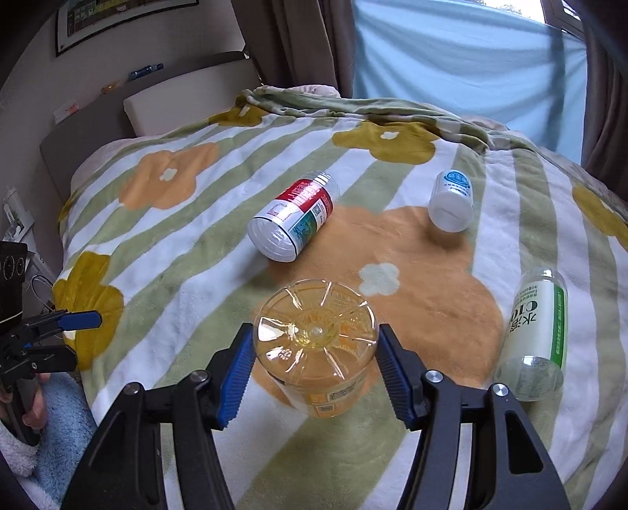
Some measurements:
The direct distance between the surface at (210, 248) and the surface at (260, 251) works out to 0.082 m.
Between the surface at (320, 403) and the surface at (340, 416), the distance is 0.050 m.
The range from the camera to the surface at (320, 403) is 0.113 m.
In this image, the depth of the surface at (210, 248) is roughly 0.297 m.
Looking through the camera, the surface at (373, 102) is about 0.555 m away.
